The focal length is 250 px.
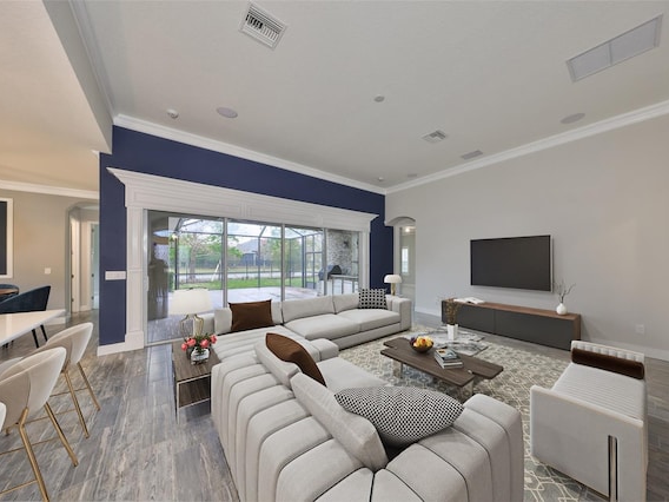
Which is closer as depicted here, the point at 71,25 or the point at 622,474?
the point at 622,474

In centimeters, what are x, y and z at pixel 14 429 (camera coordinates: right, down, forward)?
(-256, 144, 225)

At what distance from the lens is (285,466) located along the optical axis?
0.98m

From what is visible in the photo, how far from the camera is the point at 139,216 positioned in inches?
154

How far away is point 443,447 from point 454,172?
5.43m

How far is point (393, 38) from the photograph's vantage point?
221 cm

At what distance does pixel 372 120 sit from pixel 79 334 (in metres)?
3.84

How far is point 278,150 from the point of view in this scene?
15.3 ft

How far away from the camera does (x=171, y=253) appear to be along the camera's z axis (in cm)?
439

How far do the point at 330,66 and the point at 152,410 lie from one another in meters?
3.64

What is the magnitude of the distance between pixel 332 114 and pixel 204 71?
153 centimetres

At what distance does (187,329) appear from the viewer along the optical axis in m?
3.93

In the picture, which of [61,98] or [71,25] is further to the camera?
[61,98]

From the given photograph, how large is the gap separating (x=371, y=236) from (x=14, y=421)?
19.8 feet

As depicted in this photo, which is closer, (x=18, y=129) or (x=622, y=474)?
(x=622, y=474)

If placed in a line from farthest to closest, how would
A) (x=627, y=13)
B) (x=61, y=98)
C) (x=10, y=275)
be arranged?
(x=10, y=275), (x=61, y=98), (x=627, y=13)

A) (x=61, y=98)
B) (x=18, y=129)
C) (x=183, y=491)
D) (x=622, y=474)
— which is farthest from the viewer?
(x=18, y=129)

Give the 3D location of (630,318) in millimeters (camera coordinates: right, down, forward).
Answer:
(4112, 933, 3213)

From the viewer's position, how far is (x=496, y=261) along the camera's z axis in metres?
4.53

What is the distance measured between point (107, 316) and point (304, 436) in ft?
13.2

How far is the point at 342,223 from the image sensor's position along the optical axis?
610 cm

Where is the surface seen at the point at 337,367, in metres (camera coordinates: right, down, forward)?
(0.04, 0.99, 2.18)

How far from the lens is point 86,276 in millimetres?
6889
